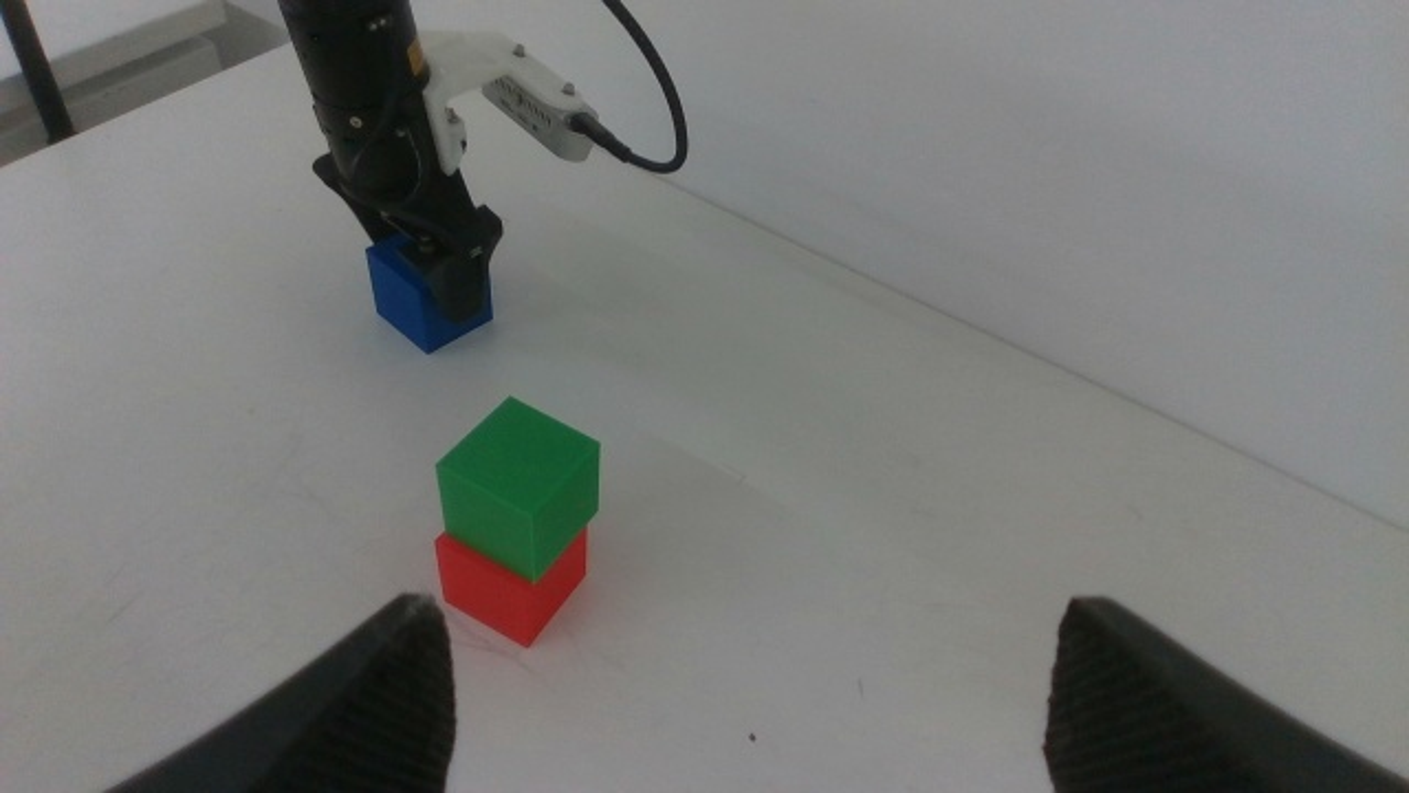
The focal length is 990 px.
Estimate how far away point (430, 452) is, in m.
0.57
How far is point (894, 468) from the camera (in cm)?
60.1
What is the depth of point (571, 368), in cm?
62.9
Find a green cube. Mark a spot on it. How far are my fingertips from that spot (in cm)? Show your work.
Where the fingertips would meet: at (760, 659), depth ≈ 11.9 cm
Green cube: at (520, 472), depth ≈ 42.8 cm
Ahead = object depth − fingertip depth = 42.8 − 11.9 = 30.9 cm
Right of the fingertips ≈ -8.6 cm
Down from the fingertips ≈ 0.2 cm
Total distance = √(ahead² + right² + down²) = √(30.9² + (-8.6)² + 0.2²) = 32.1 cm
